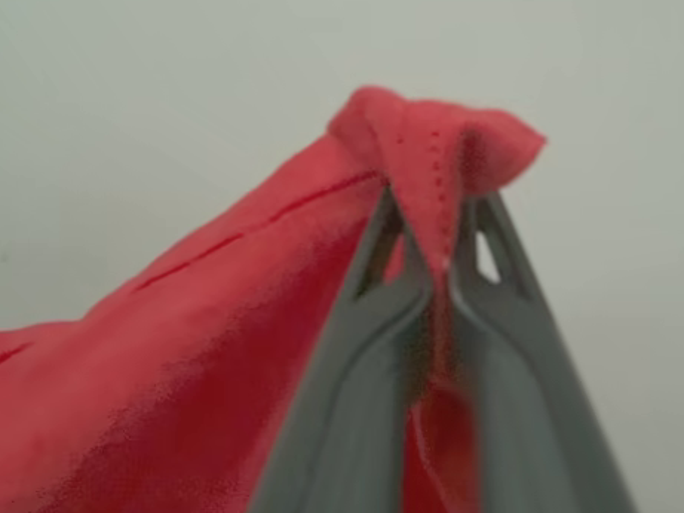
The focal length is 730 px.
quick q: the surface at [661, 149] farther from cam than the surface at [410, 48]?
No
If I'm looking through this camera, how far away is the surface at [49, 77]? Use inches. Leave out the unit.
17.5
Please report how much more distance separates the camera from the surface at [132, 88] than from the surface at [537, 202]. Use inches. Leave out the unit.
3.3
Tell me by how much the surface at [3, 217] is farther from the camera than the surface at [155, 86]. Use inches. Leave out the unit.
2.9
